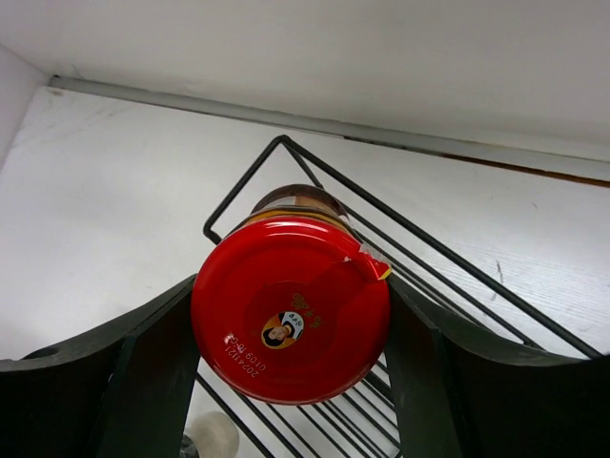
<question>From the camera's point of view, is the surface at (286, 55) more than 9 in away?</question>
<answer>Yep</answer>
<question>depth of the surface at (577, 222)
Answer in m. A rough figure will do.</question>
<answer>0.41 m</answer>
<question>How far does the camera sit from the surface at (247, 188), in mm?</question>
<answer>534 mm</answer>
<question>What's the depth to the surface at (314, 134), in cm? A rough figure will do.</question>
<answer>53 cm</answer>
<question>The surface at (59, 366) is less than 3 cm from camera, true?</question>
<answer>Nope</answer>
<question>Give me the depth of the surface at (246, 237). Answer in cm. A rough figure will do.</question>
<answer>11 cm</answer>
